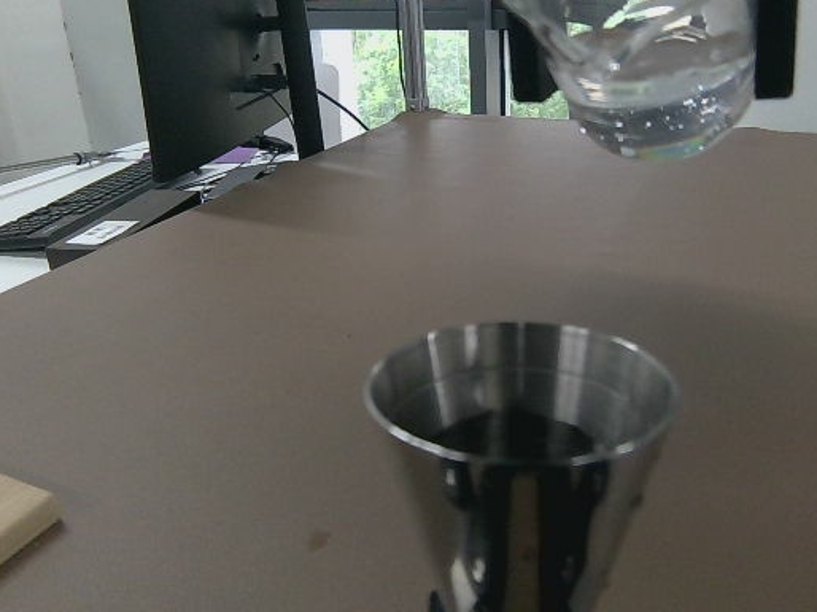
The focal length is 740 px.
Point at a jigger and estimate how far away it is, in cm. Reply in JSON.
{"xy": [526, 428], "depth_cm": 11.9}
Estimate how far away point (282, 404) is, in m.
0.487
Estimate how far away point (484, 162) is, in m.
1.030
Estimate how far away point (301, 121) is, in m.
1.100
